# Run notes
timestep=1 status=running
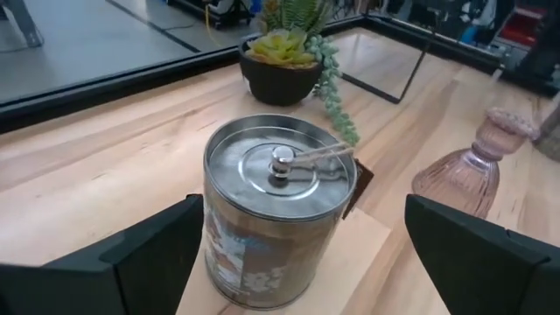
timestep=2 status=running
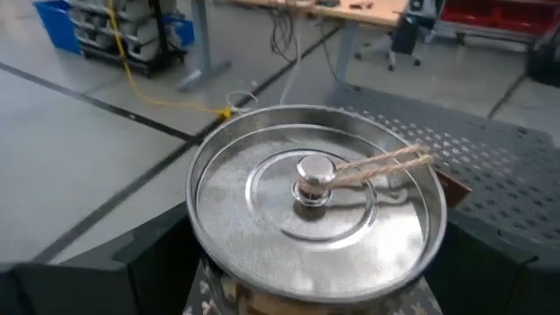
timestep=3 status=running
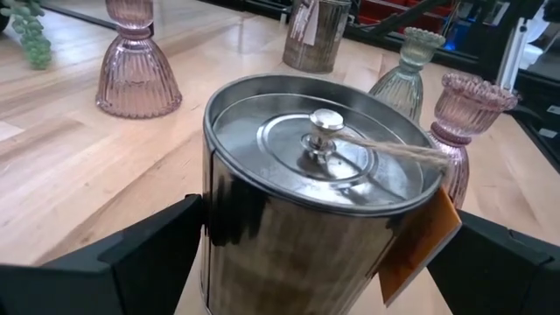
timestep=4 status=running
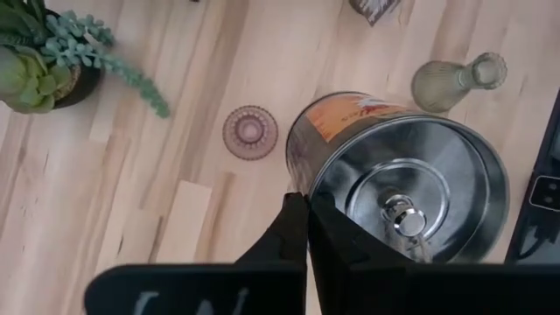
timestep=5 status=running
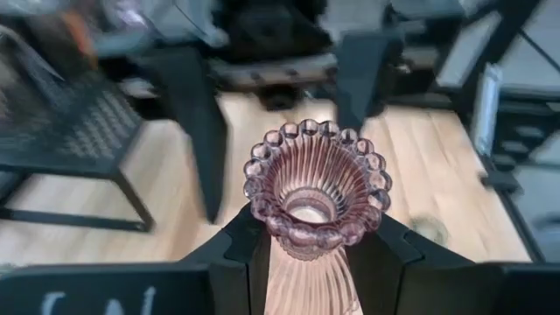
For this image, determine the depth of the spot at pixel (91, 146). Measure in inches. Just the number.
11.4

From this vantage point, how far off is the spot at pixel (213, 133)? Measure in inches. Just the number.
4.9

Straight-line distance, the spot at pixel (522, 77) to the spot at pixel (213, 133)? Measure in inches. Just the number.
126.6

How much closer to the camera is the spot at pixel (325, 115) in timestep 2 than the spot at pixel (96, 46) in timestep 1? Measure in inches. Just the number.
83.8

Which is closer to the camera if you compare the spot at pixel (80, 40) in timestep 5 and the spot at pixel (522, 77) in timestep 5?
spot at pixel (80, 40) in timestep 5

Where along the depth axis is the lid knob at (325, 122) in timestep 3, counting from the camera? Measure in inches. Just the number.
3.4

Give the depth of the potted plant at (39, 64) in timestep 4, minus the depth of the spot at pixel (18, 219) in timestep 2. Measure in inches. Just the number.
-43.4

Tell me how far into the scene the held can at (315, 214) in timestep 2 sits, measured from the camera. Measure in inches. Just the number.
3.3

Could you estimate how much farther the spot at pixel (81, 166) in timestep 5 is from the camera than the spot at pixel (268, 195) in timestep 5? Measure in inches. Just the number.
8.0

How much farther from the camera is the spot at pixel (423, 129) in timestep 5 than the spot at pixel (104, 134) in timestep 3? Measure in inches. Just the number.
13.2

